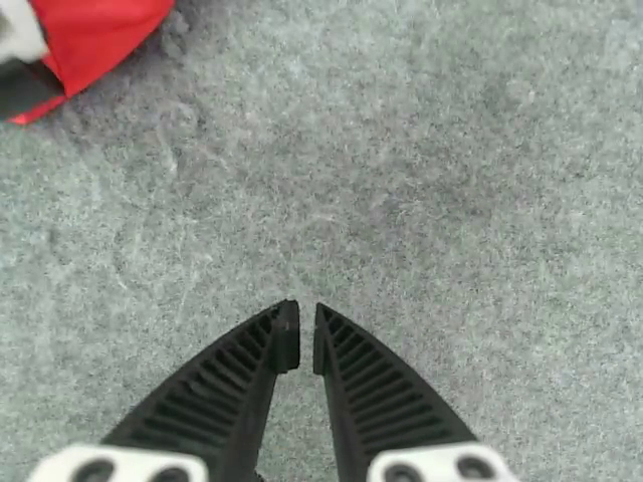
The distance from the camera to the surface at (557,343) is 9 inches.
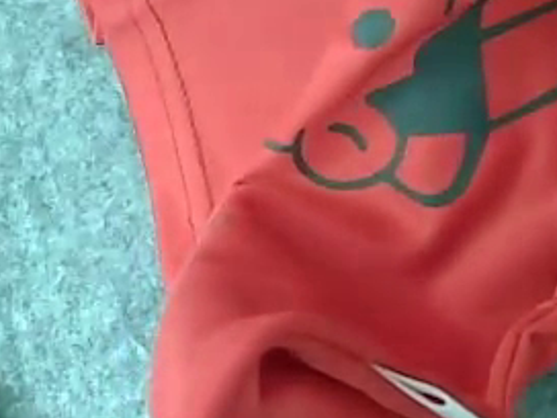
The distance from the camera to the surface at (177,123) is 9 inches.
